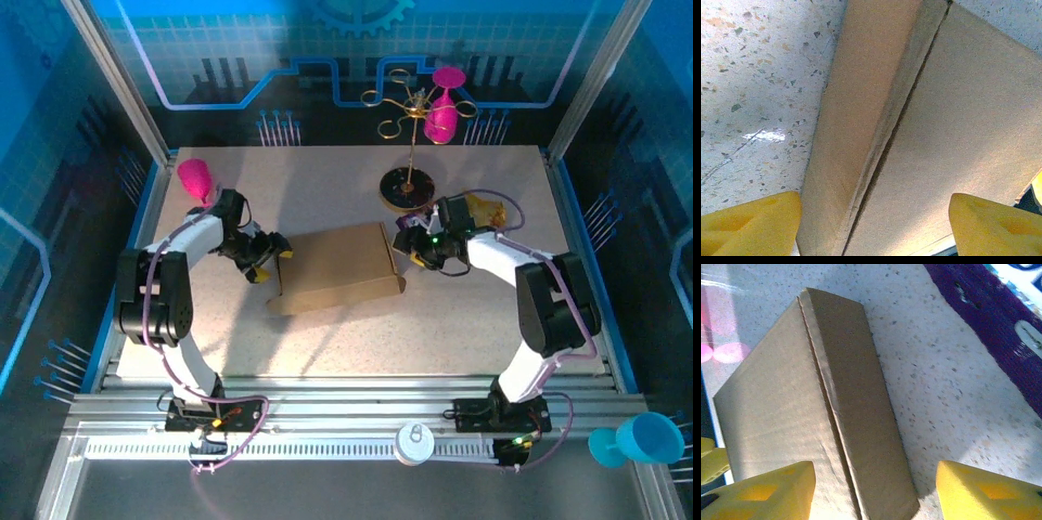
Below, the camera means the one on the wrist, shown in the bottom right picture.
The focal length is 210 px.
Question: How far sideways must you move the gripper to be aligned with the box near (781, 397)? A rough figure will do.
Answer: 71 millimeters to the left

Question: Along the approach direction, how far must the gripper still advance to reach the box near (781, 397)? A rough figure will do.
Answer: about 72 millimeters

